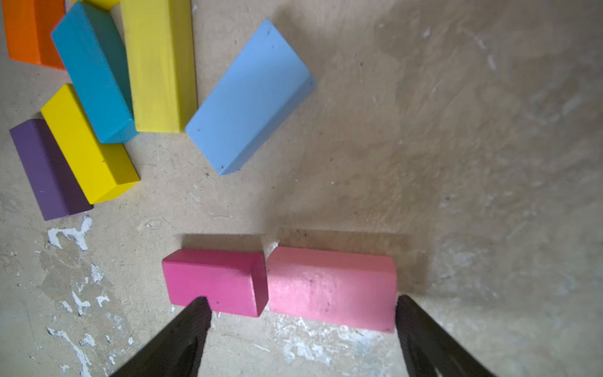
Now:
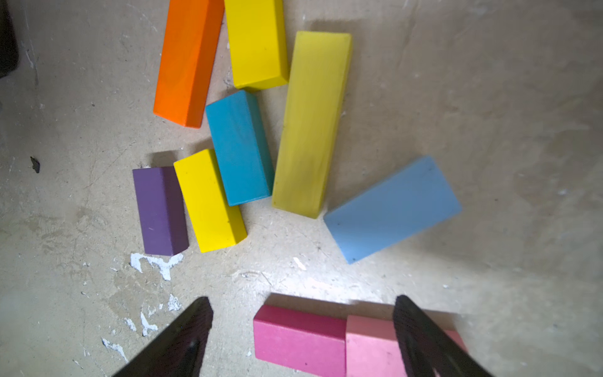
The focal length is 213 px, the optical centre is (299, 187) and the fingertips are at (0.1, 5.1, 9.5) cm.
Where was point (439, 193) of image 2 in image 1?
[284, 60]
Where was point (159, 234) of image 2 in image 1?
[51, 195]
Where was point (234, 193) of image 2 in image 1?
[101, 126]
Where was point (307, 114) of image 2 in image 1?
[142, 10]
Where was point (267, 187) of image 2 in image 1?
[128, 109]
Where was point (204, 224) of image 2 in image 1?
[84, 171]
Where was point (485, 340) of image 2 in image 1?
[383, 234]
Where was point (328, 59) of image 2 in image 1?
out of view
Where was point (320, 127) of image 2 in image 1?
[158, 20]
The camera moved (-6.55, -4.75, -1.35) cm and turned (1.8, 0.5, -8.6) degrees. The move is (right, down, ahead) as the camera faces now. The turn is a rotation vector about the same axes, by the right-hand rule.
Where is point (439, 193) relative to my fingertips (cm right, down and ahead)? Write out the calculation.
Same point in image 1: (284, 60)
Lens distortion: small
Corrected for the turn = (284, 60) rotated by (-1.8, -0.5, 8.6) degrees = (301, 68)
Disparity in x = 301 - 439 = -138 px
Pixels from centre = 301 - 299 = 2 px
Depth = (focal length × move right - pixels from centre × move ahead) / disparity = (213 × (-6.55) - 2 × (-1.35)) / (-138) = (-1395.15 - (-2.7)) / (-138) = -1392.45 / (-138) = 10.1 cm
Right of the camera = (x - centre x) × depth / focal length = (439 - 299) × 10.1 / 213 = 6.6 cm
Down from the camera = (y - centre y) × depth / focal length = (193 - 187) × 10.1 / 213 = 0.3 cm
From the fingertips = (right, down, depth) - fingertips = (6.6, 0.3, 10.1) - (0.1, 5.1, 9.5) = (6.5, -4.8, 0.6) cm
Between the fingers? no
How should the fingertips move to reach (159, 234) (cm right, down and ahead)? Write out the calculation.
Same point in image 1: (51, 195)
Lens distortion: small
Corrected for the turn = (51, 195) rotated by (-1.8, -0.5, 8.6) degrees = (48, 164)
Disparity in x = 48 - 159 = -111 px
Pixels from centre = 48 - 299 = -251 px
Depth = (focal length × move right - pixels from centre × move ahead) / disparity = (213 × (-6.55) - (-251) × (-1.35)) / (-111) = (-1395.15 - 338.85) / (-111) = -1734 / (-111) = 15.6 cm
Right of the camera ≈ -10.3 cm
Down from the camera ≈ 3.2 cm
From the fingertips = (right, down, depth) - fingertips = (-10.3, 3.2, 15.6) - (0.1, 5.1, 9.5) = (-10.4, -1.9, 6.1) cm
Between the fingers? no
